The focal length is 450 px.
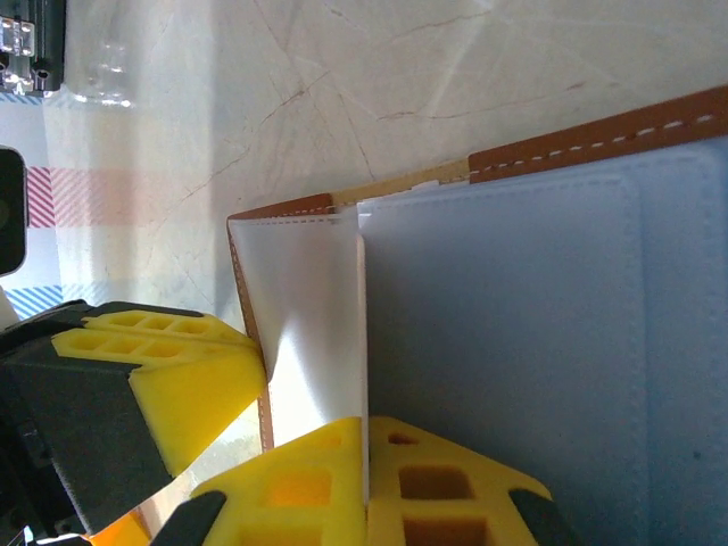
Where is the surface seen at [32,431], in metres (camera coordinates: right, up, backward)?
(-0.094, -0.045, -0.127)

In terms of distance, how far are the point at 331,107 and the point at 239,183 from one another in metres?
0.06

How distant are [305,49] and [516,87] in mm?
70

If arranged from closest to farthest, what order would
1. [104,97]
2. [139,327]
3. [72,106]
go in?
[139,327]
[104,97]
[72,106]

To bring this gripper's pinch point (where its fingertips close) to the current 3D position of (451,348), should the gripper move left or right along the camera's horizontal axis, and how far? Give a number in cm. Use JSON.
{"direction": "right", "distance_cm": 1.7}

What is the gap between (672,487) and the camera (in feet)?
0.20

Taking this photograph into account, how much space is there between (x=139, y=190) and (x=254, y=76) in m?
0.15

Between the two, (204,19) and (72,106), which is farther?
(72,106)

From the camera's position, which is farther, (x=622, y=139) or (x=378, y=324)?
(x=378, y=324)

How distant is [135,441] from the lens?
126 mm

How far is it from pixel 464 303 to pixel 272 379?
88mm

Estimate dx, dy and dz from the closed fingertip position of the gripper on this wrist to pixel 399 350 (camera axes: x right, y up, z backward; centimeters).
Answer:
(0.8, 1.8, -0.8)

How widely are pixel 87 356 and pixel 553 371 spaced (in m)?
0.12

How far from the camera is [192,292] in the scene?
21.2cm

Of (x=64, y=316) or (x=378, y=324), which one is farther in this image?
(x=64, y=316)

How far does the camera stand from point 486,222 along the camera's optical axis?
0.260 ft

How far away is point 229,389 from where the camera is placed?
14.0cm

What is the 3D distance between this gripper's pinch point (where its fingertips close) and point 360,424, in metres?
0.01

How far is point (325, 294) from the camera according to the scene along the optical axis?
12.3 centimetres

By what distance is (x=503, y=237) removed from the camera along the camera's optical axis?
77mm

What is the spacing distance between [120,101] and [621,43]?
0.987 ft

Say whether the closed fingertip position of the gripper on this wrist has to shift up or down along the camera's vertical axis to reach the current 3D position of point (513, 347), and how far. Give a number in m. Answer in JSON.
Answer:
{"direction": "up", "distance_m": 0.022}

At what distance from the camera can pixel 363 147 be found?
10.9 centimetres

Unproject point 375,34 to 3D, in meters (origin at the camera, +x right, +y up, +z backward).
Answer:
(0.004, 0.055, -0.102)

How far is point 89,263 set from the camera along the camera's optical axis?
428 mm

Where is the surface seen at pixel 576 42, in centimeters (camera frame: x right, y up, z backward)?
(3.4, 3.6, -6.9)

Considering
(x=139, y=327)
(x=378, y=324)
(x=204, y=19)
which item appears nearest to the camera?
(x=378, y=324)
